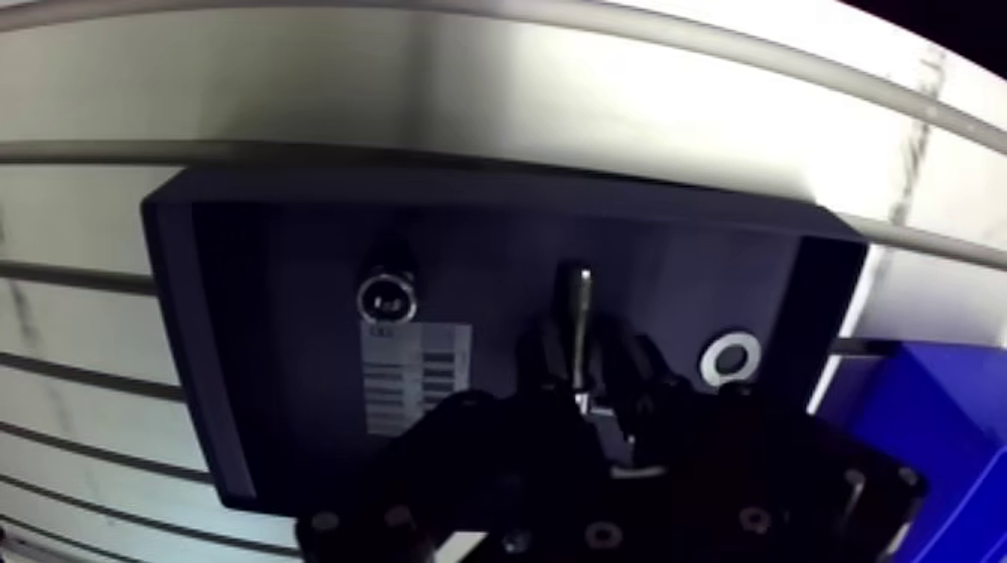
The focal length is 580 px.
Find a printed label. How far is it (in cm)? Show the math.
Position in the image: (415, 375)
Opposite edges: (363, 378), (469, 378)
Size in pixels = 469 − 363 = 106 px
True size ≈ 3.6 cm
Depth = focal length × true size ÷ size in pixels = 580 × 3.6 ÷ 106 = 19.7 cm
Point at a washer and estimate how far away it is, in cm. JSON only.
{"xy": [729, 360], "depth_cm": 19.0}
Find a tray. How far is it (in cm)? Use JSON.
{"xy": [182, 337], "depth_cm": 15.6}
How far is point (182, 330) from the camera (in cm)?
15.5
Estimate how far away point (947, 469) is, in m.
0.154
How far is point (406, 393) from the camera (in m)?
0.196
